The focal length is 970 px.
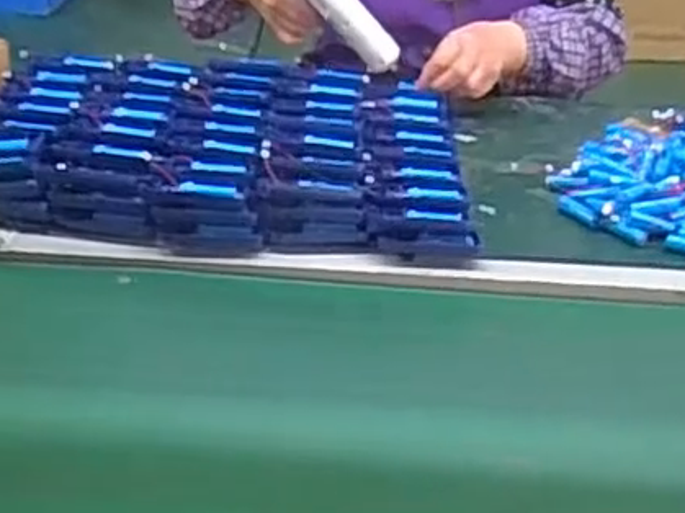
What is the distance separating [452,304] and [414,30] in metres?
0.54

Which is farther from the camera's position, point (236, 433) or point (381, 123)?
point (381, 123)

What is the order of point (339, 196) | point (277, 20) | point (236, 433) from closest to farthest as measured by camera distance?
point (236, 433) → point (339, 196) → point (277, 20)

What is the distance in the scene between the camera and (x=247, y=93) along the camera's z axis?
40.19 inches

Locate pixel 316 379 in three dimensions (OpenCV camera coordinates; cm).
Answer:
(-2.1, 10.0, 77.9)

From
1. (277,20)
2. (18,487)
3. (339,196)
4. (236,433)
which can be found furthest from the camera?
(277,20)

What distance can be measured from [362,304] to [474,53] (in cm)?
40.6

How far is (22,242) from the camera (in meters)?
0.87

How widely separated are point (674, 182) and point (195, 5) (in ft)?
2.06

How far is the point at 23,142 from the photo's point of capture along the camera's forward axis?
890 mm

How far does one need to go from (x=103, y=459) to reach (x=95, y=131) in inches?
13.95

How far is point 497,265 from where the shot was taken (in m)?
0.85

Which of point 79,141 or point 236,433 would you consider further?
point 79,141

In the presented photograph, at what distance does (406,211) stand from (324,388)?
0.595 feet

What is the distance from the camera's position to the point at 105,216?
2.857 ft

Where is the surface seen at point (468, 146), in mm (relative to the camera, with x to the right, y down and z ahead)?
(136, -118, 1048)

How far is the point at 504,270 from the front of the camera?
848 millimetres

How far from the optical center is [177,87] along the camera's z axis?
1036 mm

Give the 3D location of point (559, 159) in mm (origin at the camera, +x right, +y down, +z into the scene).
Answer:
(229, -101, 1021)

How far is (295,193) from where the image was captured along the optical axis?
86.3 cm

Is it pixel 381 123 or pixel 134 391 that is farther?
pixel 381 123

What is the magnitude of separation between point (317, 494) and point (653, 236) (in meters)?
0.39

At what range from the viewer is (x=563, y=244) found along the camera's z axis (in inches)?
35.08
